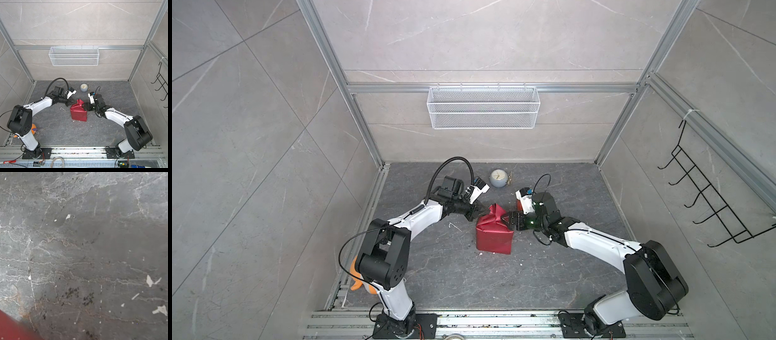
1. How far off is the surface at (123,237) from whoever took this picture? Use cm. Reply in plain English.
The depth of the surface at (123,237) is 23.0 centimeters.
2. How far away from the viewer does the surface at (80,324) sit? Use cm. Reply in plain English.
The camera is separated from the surface at (80,324) by 21.8 centimeters.
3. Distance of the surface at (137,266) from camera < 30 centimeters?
Yes
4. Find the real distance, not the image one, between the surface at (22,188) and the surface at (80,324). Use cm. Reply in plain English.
The vector from the surface at (22,188) to the surface at (80,324) has a length of 19.0 centimeters.
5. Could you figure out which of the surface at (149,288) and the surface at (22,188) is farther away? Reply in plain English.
As for the surface at (149,288) and the surface at (22,188), the farther away is the surface at (22,188).
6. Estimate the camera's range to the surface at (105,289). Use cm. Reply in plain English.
In this image, the depth of the surface at (105,289) is roughly 22.0 centimeters.
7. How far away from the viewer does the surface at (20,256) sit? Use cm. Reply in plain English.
The surface at (20,256) sits 27.2 centimeters from the camera.
